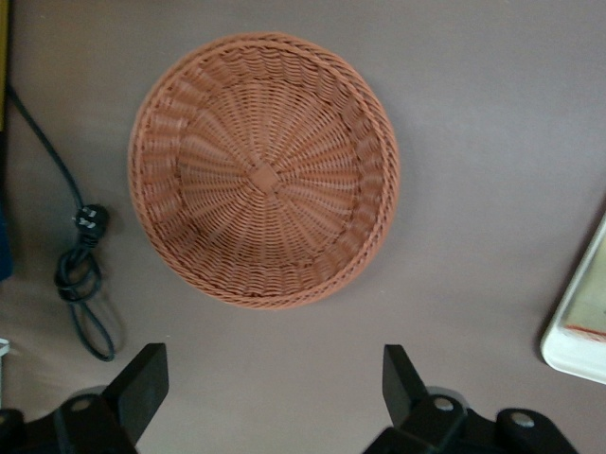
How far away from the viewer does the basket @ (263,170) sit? approximately 17 inches
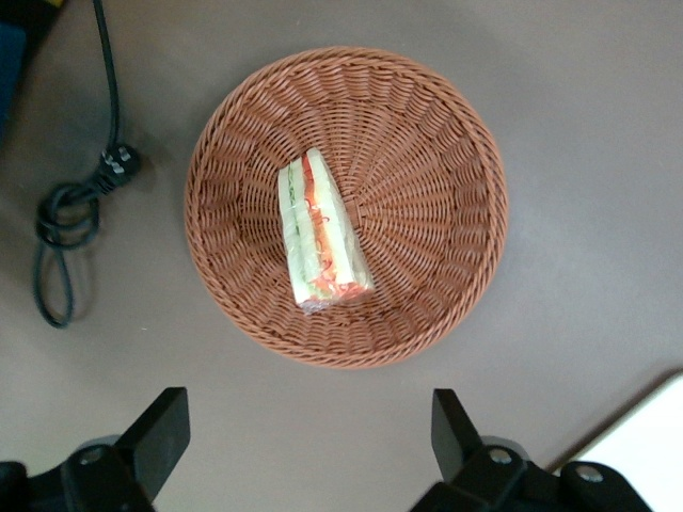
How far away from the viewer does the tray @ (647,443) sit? approximately 18 inches
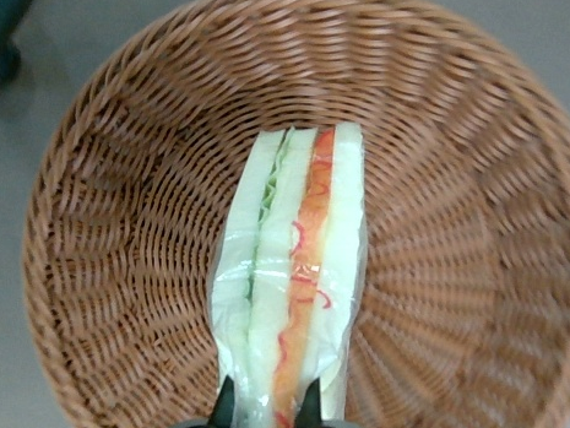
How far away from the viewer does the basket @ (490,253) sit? approximately 10 inches
